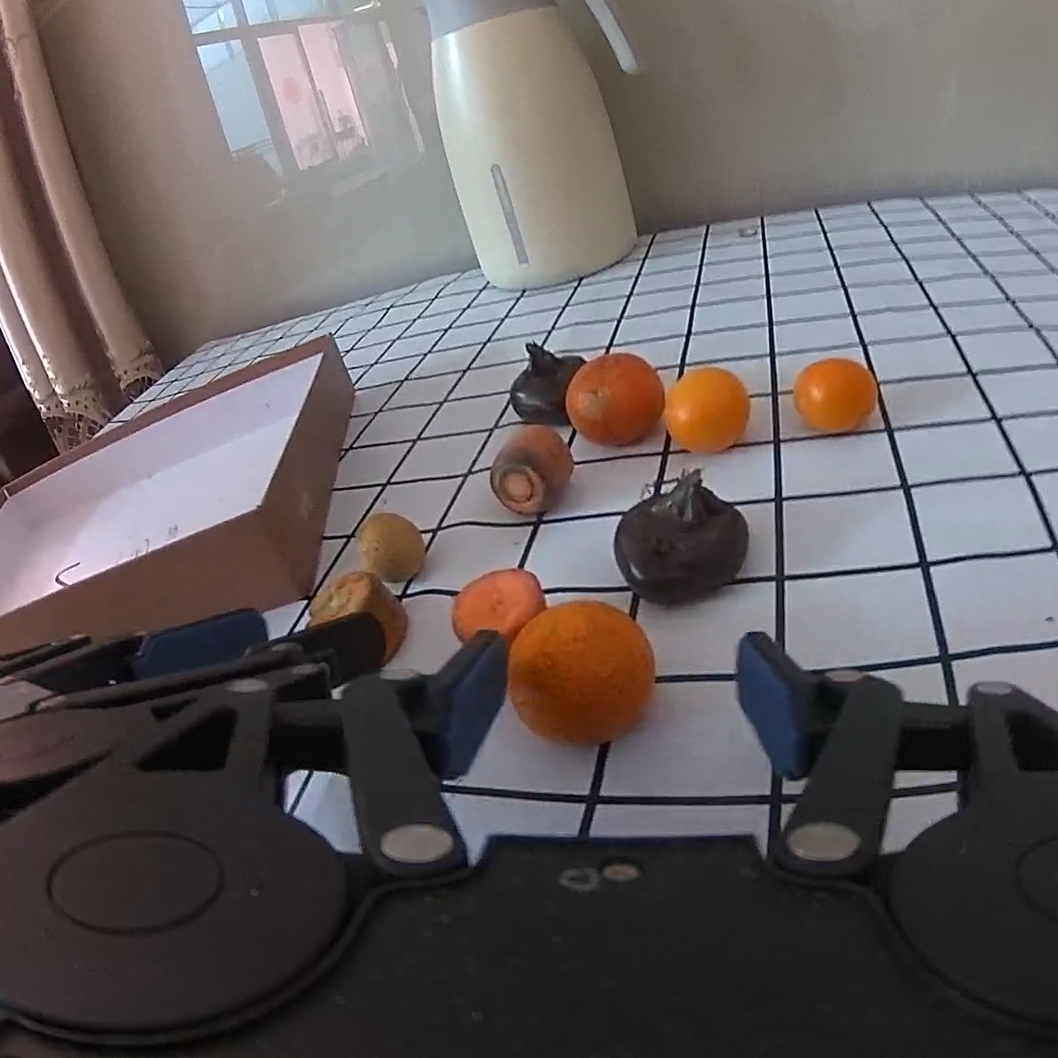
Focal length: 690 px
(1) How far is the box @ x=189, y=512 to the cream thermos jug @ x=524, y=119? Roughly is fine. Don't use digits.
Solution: Fourteen inches.
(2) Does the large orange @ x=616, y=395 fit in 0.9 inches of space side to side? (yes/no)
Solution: No.
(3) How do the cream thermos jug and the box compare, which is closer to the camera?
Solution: The box.
